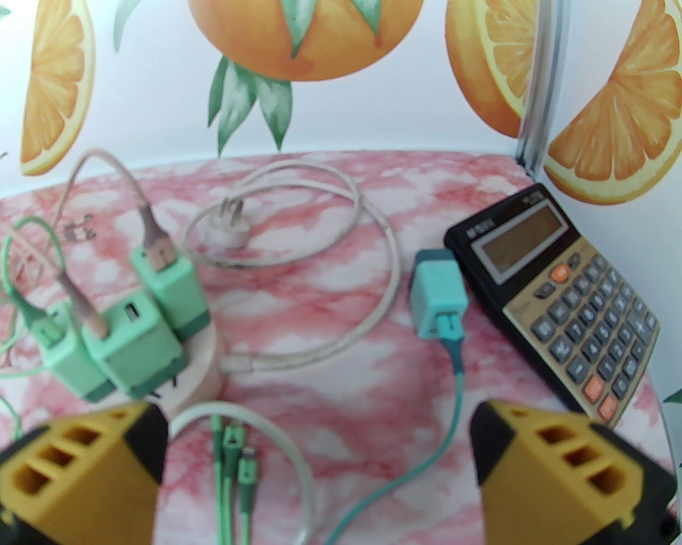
How far into the scene is the calculator located at (559, 298), counting from the camera? Round it. -> 0.20 m.
How much distance separates the camera from pixel (191, 84)? Round it. -> 0.37 m.
I'd like to know which is nearer the camera: pixel (329, 368) or pixel (66, 432). -> Pixel (66, 432).
Tell me the distance between pixel (316, 184) and the calculator located at (559, 298). Round it. -> 0.24 m.
Is pixel (586, 326) further away from the camera than pixel (316, 184)? -> Nope.
please estimate depth for pixel (571, 341)
Round it. -> 0.18 m.
Judging from the image, how far is pixel (66, 432) from pixel (586, 326)? Round it. -> 0.28 m.
